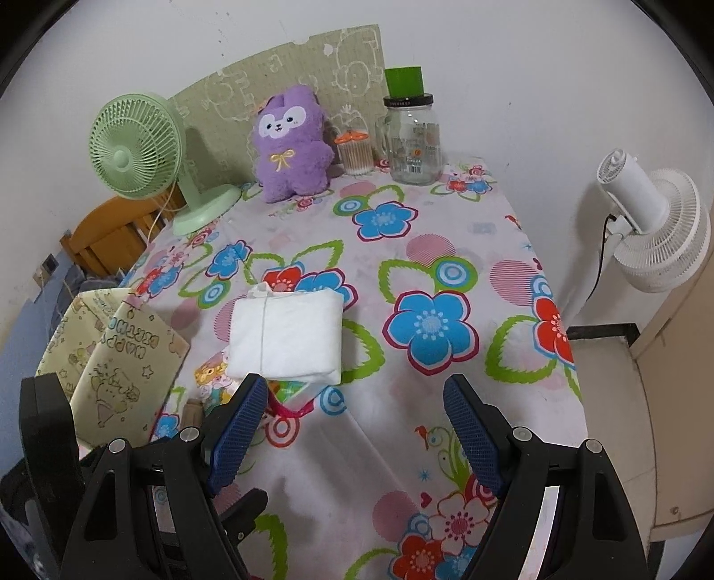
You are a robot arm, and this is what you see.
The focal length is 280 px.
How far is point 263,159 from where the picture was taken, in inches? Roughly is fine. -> The camera is 16 inches from point 263,159.
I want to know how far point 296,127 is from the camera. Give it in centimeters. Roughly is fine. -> Its depth is about 37 centimeters.
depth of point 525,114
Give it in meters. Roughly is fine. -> About 0.35 meters from the camera.
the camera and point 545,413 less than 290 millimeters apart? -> yes
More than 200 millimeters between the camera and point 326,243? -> yes
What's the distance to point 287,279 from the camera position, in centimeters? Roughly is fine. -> It's 30 centimeters away.
